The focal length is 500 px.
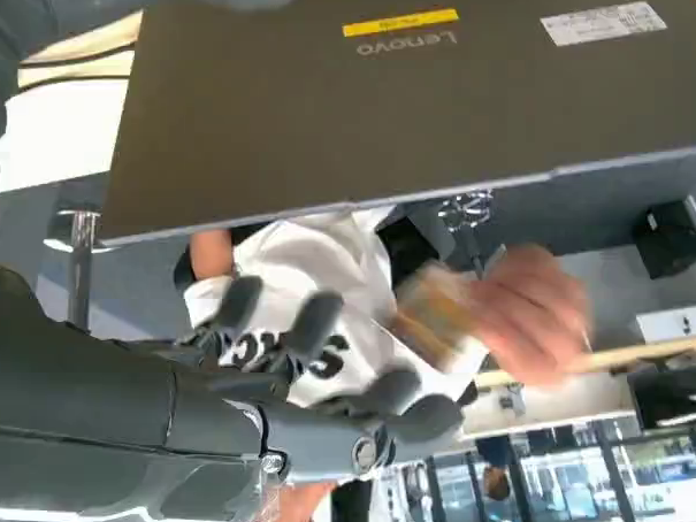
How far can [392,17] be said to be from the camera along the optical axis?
33.6cm

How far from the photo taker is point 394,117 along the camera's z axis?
0.938ft

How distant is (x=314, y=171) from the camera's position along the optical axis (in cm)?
26.9

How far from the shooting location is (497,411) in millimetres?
2764

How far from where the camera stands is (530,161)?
258 mm

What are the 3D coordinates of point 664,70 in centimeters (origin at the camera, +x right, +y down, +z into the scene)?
(17.7, -10.7, 28.3)

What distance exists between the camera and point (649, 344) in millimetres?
2375

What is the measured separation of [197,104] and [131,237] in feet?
0.340

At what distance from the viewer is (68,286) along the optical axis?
6.693ft

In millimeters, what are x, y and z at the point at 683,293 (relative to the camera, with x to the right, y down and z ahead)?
(1664, 163, 2500)

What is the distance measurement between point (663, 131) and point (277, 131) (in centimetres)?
20.5

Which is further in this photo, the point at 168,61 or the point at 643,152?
the point at 168,61

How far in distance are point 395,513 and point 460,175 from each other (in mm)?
1955

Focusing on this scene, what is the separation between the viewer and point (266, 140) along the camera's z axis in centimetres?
28.6

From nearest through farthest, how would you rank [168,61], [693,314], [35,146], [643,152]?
1. [643,152]
2. [168,61]
3. [35,146]
4. [693,314]

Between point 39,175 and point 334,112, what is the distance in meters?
0.447

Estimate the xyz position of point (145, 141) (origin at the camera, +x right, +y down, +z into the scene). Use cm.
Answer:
(-12.1, -7.1, 29.3)

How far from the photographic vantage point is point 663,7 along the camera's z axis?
1.028 ft

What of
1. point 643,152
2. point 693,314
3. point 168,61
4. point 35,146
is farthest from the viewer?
point 693,314

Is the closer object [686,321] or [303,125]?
[303,125]

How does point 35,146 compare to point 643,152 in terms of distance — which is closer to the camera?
point 643,152

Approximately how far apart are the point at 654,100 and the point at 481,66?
95 mm

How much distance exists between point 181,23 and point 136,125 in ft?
0.350
